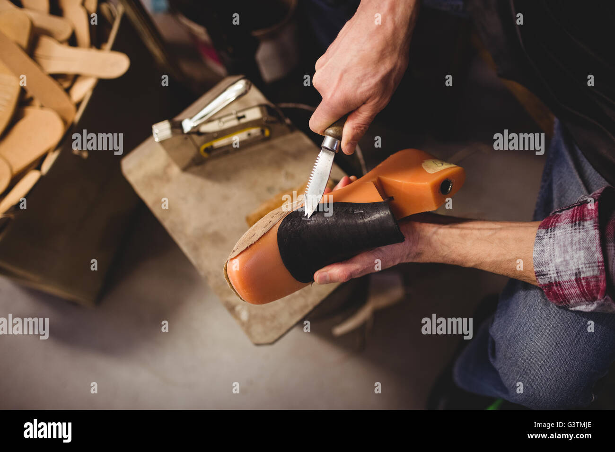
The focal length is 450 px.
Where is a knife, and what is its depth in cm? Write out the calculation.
Location: (323, 166)
Edge pixels: (306, 215), (347, 114)
Size in pixels = sqrt((347 - 306)**2 + (215 - 114)**2) = 109 px
Actual size ~ 11.1 cm
Distance = focal length * actual size / size in pixels = 450 * 11.1 / 109 = 45.8 cm
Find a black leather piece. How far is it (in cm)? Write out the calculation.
Location: (334, 235)
Edge pixels: (280, 251), (394, 218)
Size in pixels = sqrt((394 - 280)**2 + (251 - 218)**2) = 119 px
Actual size ~ 11.8 cm
Distance = focal length * actual size / size in pixels = 450 * 11.8 / 119 = 44.6 cm
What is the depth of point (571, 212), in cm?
43.8
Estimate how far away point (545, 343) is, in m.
0.482
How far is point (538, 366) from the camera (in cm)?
48.6
